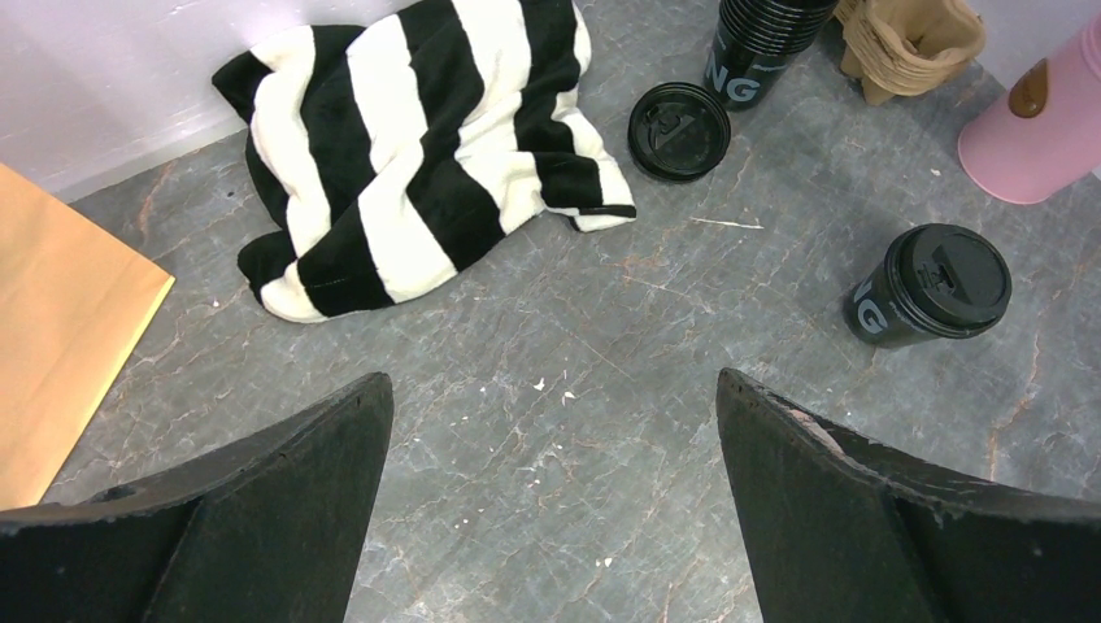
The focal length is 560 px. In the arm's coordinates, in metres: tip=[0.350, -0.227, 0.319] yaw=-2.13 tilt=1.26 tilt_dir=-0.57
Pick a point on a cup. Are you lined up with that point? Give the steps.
Cup: at (934, 295)
Spot straight below the gripper: (535, 483)
Error right in the picture ≈ 0.277 m
Error up in the picture ≈ 0.118 m
Picture right, in the arm's axes = (cos(yaw), sin(yaw)) = (cos(-2.13), sin(-2.13)) = (-0.531, -0.848)
Picture up, in the arm's axes = (-sin(yaw), cos(yaw)) = (0.848, -0.531)
Move = error right × picture right + error up × picture up = 0.277 × (-0.531, -0.848) + 0.118 × (0.848, -0.531) = (-0.047, -0.298) m
New position = tip + move = (0.350, -0.227) + (-0.047, -0.298) = (0.303, -0.525) m
Length of the move = √((-0.047)² + (-0.298)²) = 0.302 m
Lined up (within 0.02 m)? 0.302 ≥ 0.02, so no
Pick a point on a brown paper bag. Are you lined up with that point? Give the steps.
Brown paper bag: at (82, 288)
Spot straight below the gripper: (535, 483)
Error right in the picture ≈ -0.316 m
Error up in the picture ≈ 0.120 m
Picture right, in the arm's axes = (cos(yaw), sin(yaw)) = (cos(-2.13), sin(-2.13)) = (-0.531, -0.848)
Picture up, in the arm's axes = (-sin(yaw), cos(yaw)) = (0.848, -0.531)
Move = error right × picture right + error up × picture up = -0.316 × (-0.531, -0.848) + 0.120 × (0.848, -0.531) = (0.270, 0.204) m
New position = tip + move = (0.350, -0.227) + (0.270, 0.204) = (0.620, -0.023) m
Length of the move = √(0.270² + 0.204²) = 0.338 m
Lined up (within 0.02 m)? 0.338 ≥ 0.02, so no
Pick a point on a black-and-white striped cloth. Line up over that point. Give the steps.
Black-and-white striped cloth: at (422, 136)
Spot straight below the gripper: (535, 483)
Error right in the picture ≈ -0.095 m
Error up in the picture ≈ 0.260 m
Picture right, in the arm's axes = (cos(yaw), sin(yaw)) = (cos(-2.13), sin(-2.13)) = (-0.531, -0.848)
Picture up, in the arm's axes = (-sin(yaw), cos(yaw)) = (0.848, -0.531)
Move = error right × picture right + error up × picture up = -0.095 × (-0.531, -0.848) + 0.260 × (0.848, -0.531) = (0.271, -0.058) m
New position = tip + move = (0.350, -0.227) + (0.271, -0.058) = (0.621, -0.285) m
Length of the move = √(0.271² + (-0.058)²) = 0.277 m
Already lined up (within 0.02 m)? 0.277 ≥ 0.02, so no
